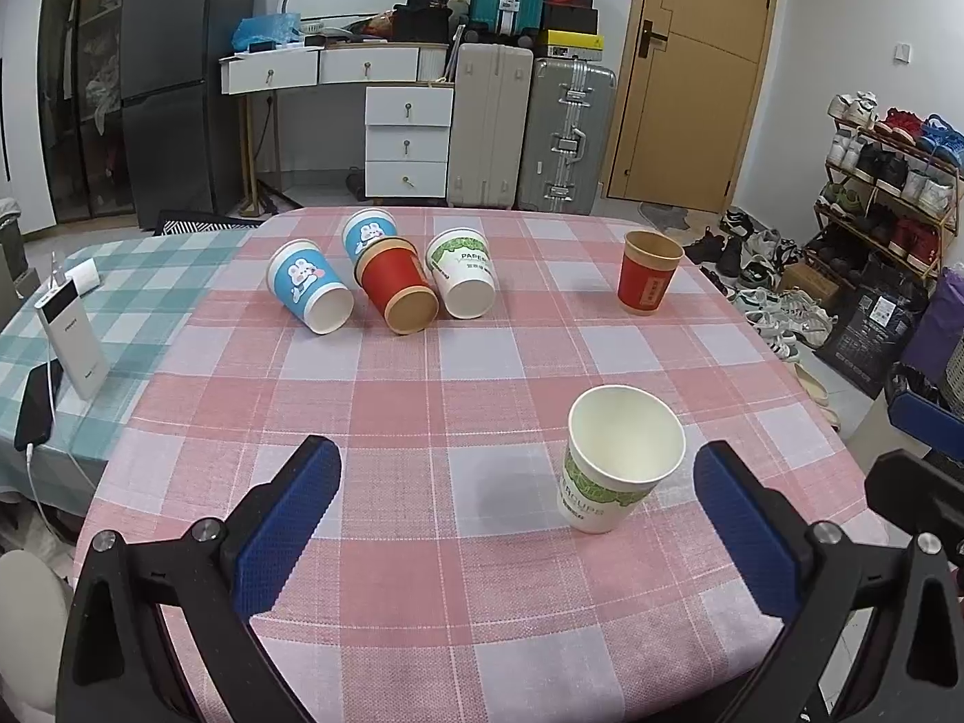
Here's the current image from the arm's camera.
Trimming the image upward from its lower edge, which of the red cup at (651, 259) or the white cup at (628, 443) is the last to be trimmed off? The red cup
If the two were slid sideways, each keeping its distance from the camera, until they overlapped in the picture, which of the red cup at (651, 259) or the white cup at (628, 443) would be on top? The white cup
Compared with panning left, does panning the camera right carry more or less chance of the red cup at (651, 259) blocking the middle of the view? More
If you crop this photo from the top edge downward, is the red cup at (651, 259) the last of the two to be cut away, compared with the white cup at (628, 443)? No
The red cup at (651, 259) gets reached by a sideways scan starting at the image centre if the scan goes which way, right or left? Right
